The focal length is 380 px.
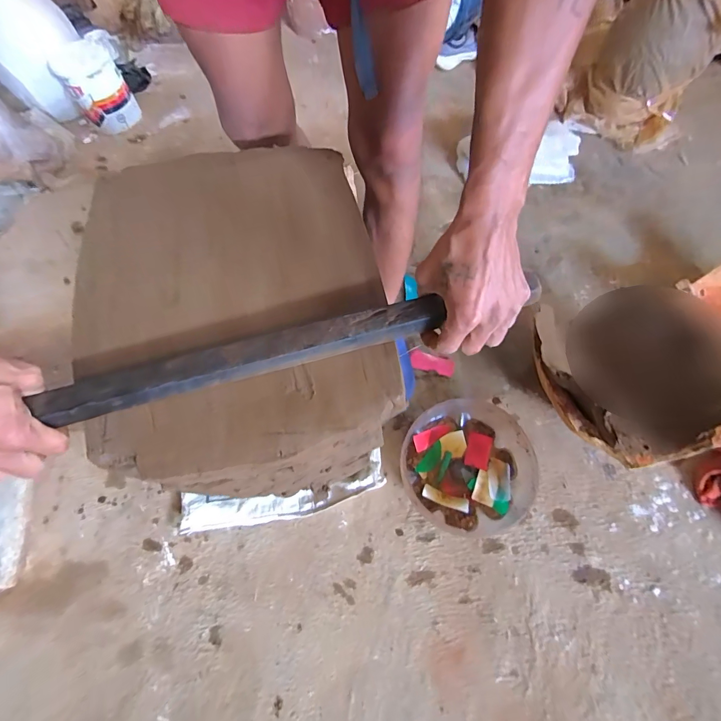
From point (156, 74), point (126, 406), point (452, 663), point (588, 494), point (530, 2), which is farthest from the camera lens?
point (156, 74)

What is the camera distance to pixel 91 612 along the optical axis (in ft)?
2.350

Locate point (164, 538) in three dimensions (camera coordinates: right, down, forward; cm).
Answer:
(-40.5, 36.7, 77.5)

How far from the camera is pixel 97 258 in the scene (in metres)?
0.433

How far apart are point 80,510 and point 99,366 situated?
0.637m

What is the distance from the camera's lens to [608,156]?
1178mm

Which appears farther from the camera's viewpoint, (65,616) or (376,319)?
(65,616)

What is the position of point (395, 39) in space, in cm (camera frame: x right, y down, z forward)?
(3.8, -34.5, 40.3)

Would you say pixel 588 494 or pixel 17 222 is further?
pixel 17 222

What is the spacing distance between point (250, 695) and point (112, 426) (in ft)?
1.950

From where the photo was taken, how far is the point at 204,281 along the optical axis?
1.370ft

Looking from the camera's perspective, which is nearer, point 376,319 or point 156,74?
point 376,319

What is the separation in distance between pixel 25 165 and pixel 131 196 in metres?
1.054

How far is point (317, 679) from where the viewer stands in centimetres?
65.6

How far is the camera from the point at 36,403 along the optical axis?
342mm

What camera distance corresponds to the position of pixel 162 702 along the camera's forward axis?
0.656 meters

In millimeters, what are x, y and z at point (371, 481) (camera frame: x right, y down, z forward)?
(22, 244, 760)

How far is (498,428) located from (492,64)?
0.651 meters

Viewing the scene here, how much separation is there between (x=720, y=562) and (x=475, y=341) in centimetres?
75.8

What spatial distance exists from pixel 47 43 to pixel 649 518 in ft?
6.670

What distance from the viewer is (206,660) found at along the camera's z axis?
680 mm

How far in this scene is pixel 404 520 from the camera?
30.03 inches

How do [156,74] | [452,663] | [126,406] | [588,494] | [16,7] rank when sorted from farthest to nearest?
[156,74]
[16,7]
[588,494]
[452,663]
[126,406]
